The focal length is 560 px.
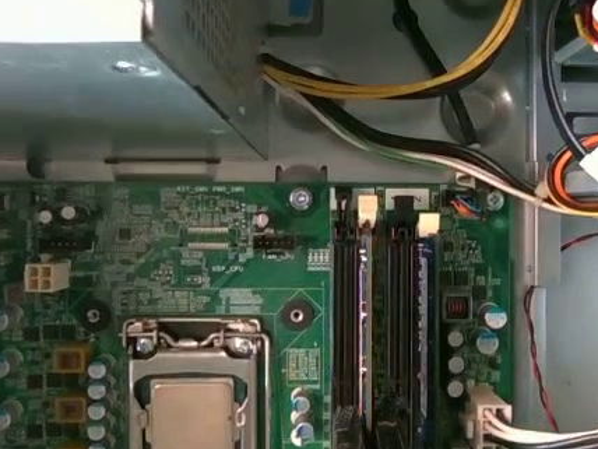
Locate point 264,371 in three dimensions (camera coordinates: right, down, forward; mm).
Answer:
(-12, 54, 205)

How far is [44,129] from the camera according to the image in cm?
14.1

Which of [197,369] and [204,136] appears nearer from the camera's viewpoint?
[204,136]

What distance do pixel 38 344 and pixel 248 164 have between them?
0.102 metres

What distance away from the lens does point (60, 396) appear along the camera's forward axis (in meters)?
0.205

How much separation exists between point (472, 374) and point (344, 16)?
14.4 centimetres

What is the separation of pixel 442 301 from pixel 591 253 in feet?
0.233

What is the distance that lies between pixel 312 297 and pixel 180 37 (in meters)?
0.139

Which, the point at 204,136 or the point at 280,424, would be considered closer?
the point at 204,136

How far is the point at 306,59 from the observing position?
0.706ft

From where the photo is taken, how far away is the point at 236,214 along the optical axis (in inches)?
8.18

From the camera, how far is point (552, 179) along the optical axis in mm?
180

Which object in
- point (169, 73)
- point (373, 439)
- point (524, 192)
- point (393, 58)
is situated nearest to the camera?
point (169, 73)

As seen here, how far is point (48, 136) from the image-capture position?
0.153 meters

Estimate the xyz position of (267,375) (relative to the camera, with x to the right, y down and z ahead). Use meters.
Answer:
(-0.011, 0.055, 0.204)

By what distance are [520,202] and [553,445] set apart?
0.091 m

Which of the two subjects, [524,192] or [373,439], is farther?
[524,192]

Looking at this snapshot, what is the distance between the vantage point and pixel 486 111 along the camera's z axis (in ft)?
0.701

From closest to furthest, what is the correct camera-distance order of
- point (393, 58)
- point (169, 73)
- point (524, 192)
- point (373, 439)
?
point (169, 73), point (373, 439), point (524, 192), point (393, 58)

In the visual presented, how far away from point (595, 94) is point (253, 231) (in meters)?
0.142

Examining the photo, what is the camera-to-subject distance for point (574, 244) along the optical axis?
0.709 ft

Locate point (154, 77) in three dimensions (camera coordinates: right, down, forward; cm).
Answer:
(-2.1, -2.2, 8.3)

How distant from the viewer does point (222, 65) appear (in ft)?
0.380
